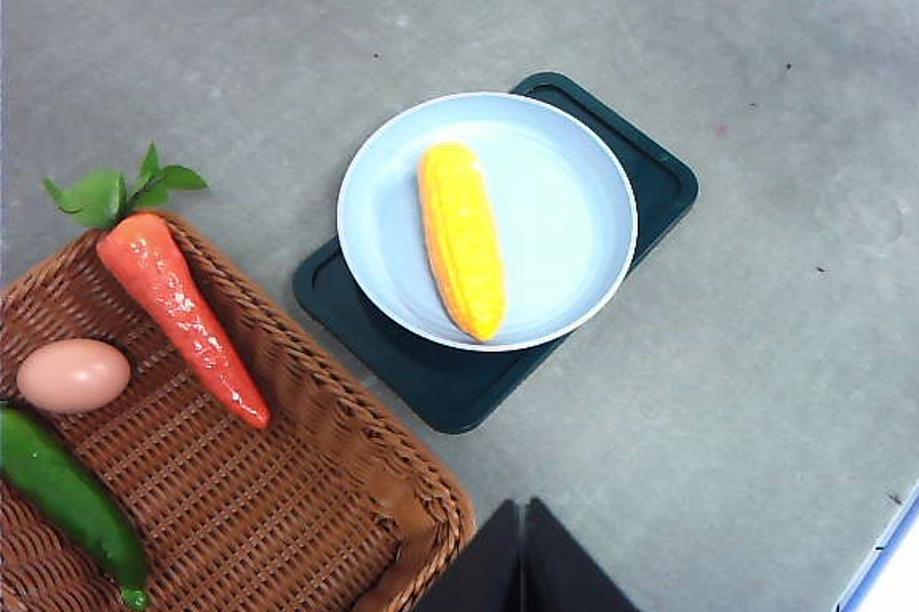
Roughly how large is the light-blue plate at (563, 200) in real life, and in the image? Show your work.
Real span ≈ 20.4 cm
Edge pixels: (338, 222), (636, 222)
Apparent span = 636 − 338 = 298 px
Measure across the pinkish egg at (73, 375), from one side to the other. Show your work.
Real span ≈ 4.2 cm
Edge pixels: (73, 339), (73, 413)
Apparent span = 413 − 339 = 74 px
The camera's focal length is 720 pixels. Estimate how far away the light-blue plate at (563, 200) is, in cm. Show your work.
Distance = focal length × real span / apparent span = 720 × 20.4 / 298 = 49.3 cm
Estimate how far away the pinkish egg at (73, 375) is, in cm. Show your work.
Distance = focal length × real span / apparent span = 720 × 4.2 / 74 = 40.9 cm
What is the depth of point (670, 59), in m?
0.595
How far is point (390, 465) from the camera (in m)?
0.398
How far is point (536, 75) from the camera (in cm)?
57.5
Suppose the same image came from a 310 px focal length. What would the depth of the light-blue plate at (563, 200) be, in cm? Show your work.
Distance = focal length × real span / apparent span = 310 × 20.4 / 298 = 21.2 cm
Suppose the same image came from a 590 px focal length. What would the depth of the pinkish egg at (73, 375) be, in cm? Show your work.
Distance = focal length × real span / apparent span = 590 × 4.2 / 74 = 33.5 cm
